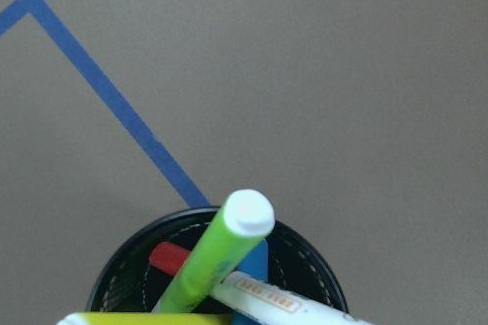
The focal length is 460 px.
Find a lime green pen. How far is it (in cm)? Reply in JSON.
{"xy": [244, 220], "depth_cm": 13.3}
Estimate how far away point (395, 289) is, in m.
0.246
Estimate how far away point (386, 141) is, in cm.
24.7
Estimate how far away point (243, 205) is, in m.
0.133
